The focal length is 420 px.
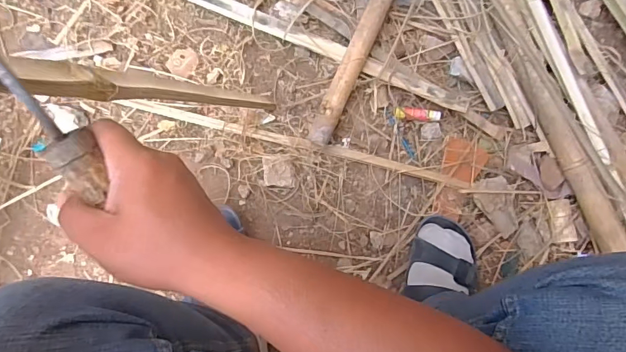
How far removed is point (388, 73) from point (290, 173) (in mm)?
224

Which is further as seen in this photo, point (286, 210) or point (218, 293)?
point (286, 210)

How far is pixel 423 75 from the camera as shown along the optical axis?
2.353ft

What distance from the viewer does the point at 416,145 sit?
0.700 metres

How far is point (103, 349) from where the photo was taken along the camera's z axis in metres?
0.267

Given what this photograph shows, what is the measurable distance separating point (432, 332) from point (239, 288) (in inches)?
4.83

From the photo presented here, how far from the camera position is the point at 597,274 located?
302 mm

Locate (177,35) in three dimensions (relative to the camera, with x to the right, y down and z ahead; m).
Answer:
(-0.219, -0.229, 0.702)

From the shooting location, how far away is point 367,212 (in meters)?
0.685

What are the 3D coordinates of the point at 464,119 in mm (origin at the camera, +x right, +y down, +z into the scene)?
(255, -95, 700)

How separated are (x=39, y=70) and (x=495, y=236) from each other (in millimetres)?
645

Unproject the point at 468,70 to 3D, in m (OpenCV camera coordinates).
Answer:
(0.255, -0.172, 0.682)

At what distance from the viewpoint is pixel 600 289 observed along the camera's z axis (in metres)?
0.285

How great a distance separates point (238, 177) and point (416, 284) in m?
0.328

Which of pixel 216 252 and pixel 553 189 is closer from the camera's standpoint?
pixel 216 252

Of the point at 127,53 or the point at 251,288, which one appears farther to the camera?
the point at 127,53

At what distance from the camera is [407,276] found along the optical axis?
641 mm

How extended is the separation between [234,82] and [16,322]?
1.633 feet

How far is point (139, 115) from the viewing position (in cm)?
68.1

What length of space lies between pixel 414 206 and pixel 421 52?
0.839 ft

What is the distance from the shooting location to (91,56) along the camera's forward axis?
685 mm
